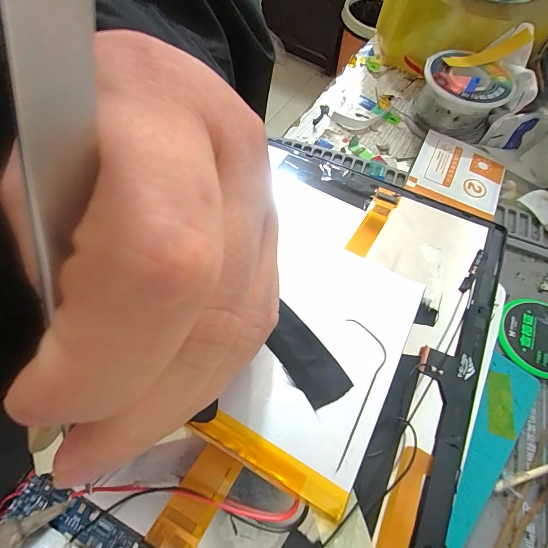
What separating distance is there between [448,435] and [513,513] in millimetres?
44

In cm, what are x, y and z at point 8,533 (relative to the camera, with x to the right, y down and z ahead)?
(-7.7, 7.5, 8.8)

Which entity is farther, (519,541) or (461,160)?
(461,160)

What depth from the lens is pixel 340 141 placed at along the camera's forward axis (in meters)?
0.202

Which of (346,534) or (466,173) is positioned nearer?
(346,534)

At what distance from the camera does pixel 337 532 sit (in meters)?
0.097

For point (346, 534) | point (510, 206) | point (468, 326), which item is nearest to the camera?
point (346, 534)

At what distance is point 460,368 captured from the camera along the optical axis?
120 millimetres

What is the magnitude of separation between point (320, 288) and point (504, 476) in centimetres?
10.1

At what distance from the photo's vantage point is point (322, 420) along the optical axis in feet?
0.361

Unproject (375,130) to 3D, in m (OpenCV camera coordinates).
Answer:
(0.069, -0.098, 0.207)

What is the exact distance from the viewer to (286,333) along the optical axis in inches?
4.89

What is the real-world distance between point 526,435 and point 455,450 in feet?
0.150

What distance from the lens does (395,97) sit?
0.222 m

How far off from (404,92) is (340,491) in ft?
0.831

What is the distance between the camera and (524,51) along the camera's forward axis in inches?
7.74

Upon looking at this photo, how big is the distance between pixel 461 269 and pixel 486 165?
90mm

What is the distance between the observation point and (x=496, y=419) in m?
0.123

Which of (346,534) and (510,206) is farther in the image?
(510,206)

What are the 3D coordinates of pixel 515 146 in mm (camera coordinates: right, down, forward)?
(157, -83, 197)

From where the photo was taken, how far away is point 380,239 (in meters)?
0.147

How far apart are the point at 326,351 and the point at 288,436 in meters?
0.034

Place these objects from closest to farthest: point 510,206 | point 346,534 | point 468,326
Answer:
point 346,534 → point 468,326 → point 510,206
